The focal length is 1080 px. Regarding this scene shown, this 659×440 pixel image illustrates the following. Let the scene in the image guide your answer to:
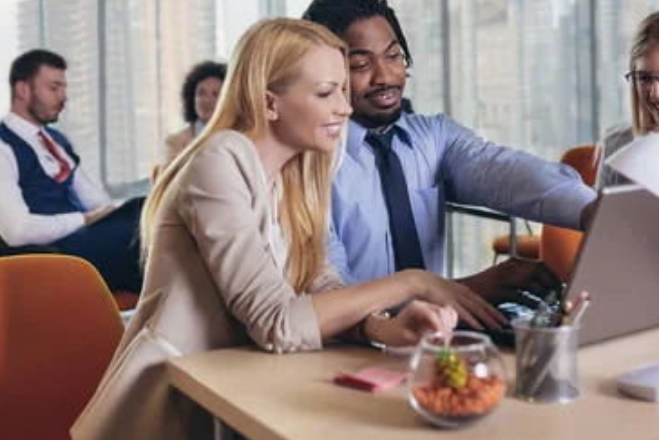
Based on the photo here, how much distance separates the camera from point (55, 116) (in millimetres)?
4565

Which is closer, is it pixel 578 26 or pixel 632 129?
pixel 632 129

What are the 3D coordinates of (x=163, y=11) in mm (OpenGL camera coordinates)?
(-884, 1111, -5737)

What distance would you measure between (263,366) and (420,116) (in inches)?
40.8

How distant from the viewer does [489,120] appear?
649 cm

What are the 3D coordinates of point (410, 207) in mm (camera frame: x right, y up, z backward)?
(180, 29, -2414)

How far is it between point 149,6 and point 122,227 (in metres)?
1.94

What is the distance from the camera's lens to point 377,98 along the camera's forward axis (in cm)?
237

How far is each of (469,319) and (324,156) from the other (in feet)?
1.45

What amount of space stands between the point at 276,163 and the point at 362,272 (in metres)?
0.51

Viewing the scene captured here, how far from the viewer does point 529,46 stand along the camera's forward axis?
6561 millimetres

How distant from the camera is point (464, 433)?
1.35 m

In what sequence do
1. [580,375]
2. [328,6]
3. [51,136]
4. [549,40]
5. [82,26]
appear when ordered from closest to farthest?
1. [580,375]
2. [328,6]
3. [51,136]
4. [82,26]
5. [549,40]

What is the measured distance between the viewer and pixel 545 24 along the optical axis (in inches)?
260

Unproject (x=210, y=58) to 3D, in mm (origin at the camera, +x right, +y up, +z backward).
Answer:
(-645, 876, -5852)

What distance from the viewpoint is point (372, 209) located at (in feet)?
7.82

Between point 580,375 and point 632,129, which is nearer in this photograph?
point 580,375

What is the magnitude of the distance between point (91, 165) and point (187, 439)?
163 inches

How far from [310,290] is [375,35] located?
2.22 feet

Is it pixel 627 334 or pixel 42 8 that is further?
pixel 42 8

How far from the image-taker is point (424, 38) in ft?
20.6

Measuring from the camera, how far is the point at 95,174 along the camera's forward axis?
18.8ft

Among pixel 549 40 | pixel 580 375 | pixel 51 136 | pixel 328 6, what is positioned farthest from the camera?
pixel 549 40
